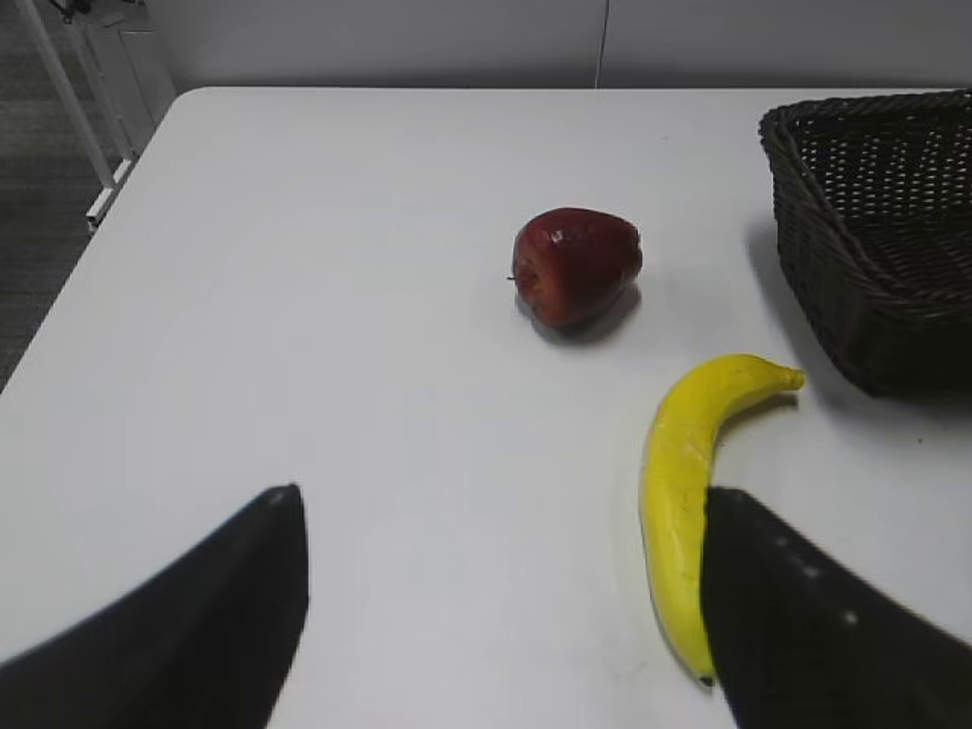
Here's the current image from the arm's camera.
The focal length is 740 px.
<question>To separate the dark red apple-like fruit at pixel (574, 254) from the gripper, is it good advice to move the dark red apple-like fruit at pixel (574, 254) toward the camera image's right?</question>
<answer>yes</answer>
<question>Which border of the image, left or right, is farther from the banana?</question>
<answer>left</answer>
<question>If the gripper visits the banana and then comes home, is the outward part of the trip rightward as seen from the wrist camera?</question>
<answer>yes</answer>
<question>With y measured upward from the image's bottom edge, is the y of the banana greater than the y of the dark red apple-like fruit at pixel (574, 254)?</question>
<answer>no</answer>
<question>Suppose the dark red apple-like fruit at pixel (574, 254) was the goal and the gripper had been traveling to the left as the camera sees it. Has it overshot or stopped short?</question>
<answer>overshot</answer>
